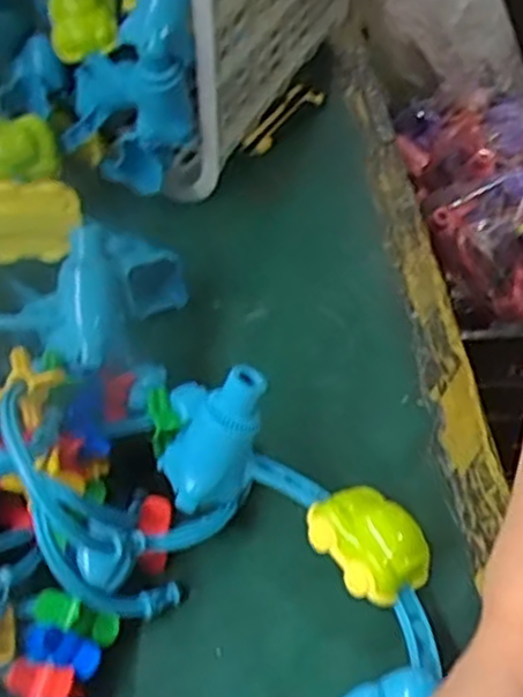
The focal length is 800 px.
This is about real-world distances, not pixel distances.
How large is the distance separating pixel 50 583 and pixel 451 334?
0.397m

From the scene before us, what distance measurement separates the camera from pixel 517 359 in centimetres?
118.4

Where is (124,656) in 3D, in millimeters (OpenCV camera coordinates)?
(-91, 204, 518)

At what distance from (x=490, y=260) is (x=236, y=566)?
779mm

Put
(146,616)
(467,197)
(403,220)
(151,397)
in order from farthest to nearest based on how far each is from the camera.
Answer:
(467,197) → (403,220) → (151,397) → (146,616)

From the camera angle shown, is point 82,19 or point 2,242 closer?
point 2,242

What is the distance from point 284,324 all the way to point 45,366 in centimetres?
25.3

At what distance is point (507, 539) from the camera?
0.336 metres

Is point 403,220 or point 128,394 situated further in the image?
point 403,220

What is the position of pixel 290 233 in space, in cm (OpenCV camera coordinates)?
(2.9, -11.7, 81.9)

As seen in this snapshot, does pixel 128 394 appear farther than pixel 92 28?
No

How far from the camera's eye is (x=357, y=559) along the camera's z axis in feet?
1.719

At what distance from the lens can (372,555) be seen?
524mm

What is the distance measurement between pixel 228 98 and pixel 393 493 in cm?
43.3

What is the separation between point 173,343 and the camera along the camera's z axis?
2.283 ft

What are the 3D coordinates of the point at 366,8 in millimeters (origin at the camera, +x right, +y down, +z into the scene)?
(176, -570, 1372)

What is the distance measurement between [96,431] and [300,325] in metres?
0.250

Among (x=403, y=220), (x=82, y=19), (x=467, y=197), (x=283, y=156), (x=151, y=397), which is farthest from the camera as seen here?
(x=467, y=197)

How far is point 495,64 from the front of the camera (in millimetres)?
1589

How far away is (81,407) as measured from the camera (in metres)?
0.553

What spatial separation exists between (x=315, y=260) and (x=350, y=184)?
0.135m

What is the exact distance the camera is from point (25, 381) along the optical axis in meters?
0.524

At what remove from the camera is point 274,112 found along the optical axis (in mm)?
923
